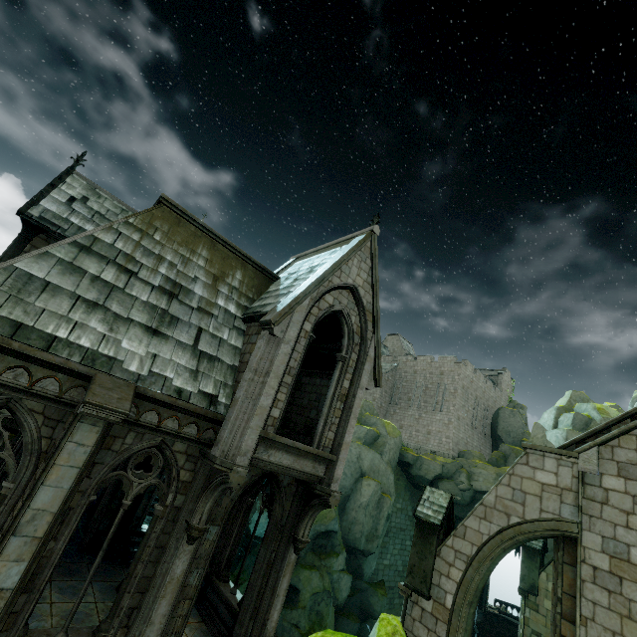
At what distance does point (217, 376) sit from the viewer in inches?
378

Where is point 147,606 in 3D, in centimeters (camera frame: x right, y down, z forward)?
(-414, 699, 773)

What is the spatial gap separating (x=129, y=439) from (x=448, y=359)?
40.1m

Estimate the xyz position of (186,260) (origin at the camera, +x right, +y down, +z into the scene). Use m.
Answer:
(-4.45, -1.96, 10.74)

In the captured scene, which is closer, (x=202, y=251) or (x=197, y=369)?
(x=197, y=369)

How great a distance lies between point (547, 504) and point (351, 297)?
363 inches

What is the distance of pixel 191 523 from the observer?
8.16 metres

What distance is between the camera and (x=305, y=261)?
47.4ft

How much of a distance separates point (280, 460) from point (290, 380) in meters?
2.31

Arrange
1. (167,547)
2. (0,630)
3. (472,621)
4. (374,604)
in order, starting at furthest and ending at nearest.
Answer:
(374,604), (472,621), (167,547), (0,630)

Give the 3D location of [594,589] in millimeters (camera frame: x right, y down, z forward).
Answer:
(7568, 7431, 8727)

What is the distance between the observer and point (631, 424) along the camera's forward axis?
9.64m

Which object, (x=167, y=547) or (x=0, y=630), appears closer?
(x=0, y=630)

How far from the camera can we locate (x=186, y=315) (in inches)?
385

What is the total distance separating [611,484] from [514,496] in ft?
8.90

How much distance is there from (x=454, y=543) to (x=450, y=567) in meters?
0.74

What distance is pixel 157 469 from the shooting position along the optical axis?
8.41m

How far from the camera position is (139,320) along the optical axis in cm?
859

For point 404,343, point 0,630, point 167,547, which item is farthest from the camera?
point 404,343

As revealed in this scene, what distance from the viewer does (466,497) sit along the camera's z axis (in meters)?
31.0

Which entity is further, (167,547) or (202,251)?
(202,251)

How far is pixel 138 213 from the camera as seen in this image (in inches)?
399

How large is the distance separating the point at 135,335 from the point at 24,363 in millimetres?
2260
